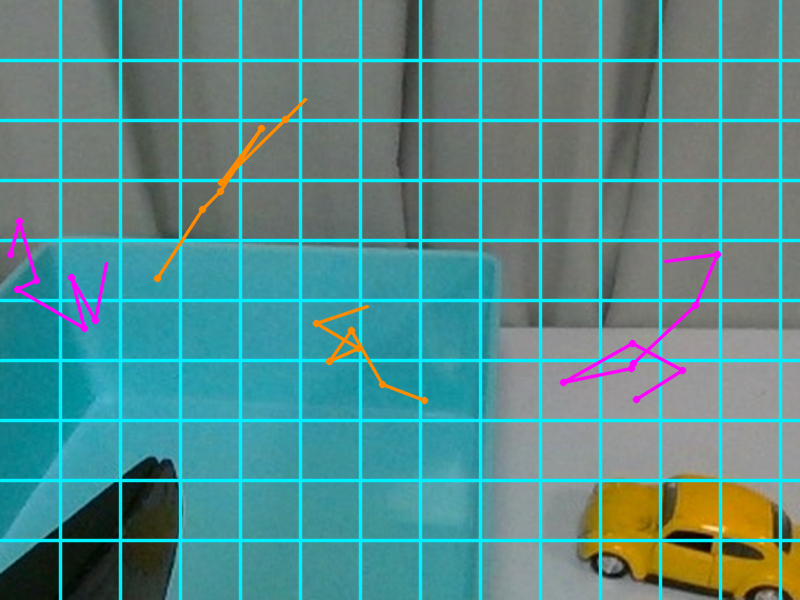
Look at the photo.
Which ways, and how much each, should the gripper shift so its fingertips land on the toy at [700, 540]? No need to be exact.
Right 103 millimetres, down 221 millimetres, forward 198 millimetres

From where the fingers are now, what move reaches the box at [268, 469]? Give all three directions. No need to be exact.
Left 99 millimetres, down 247 millimetres, forward 273 millimetres

